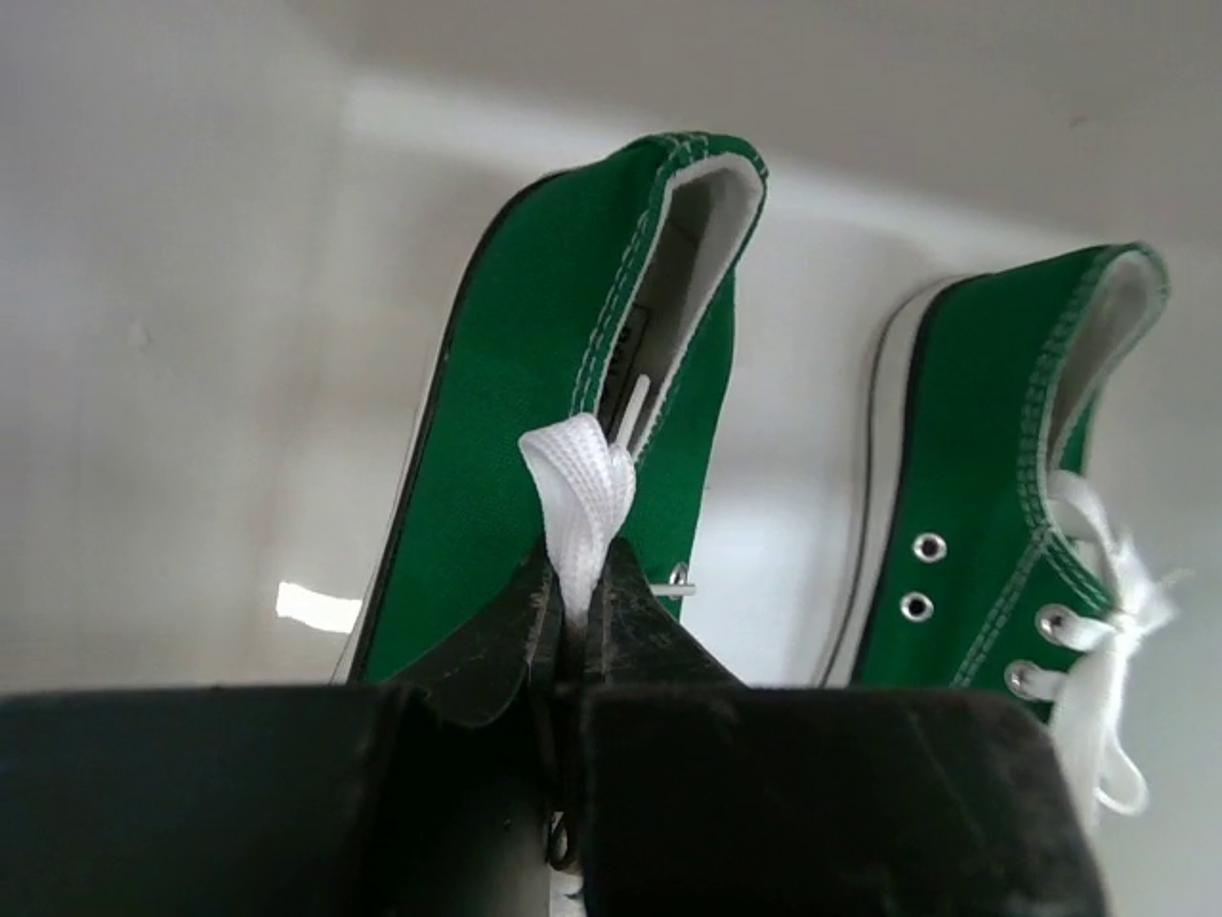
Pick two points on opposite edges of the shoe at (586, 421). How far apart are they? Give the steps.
True span ≈ 6.1 cm
Opposite edges: (435, 377), (708, 457)
Span in pixels = sqrt((708 - 435)^2 + (457 - 377)^2) = 284 px
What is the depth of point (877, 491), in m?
0.23
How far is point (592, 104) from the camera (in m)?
0.23
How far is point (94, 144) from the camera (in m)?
0.20
